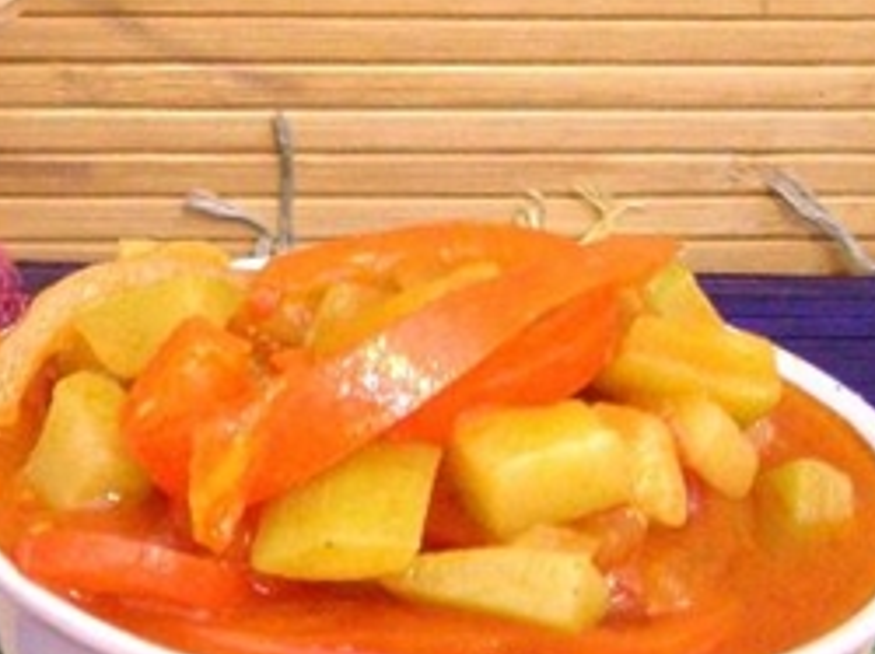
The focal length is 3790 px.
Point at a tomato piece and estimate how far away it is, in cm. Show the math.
Pixel: (407, 372)
Endpoints: (194, 508), (666, 239)
Apparent size = sqrt((666 - 194)^2 + (508 - 239)^2) = 543 px
True size ≈ 7.0 cm
Distance = focal length * true size / apparent size = 3790 * 7.0 / 543 = 48.9 cm
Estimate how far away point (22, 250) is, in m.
0.73
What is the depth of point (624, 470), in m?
0.49
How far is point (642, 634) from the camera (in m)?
0.49
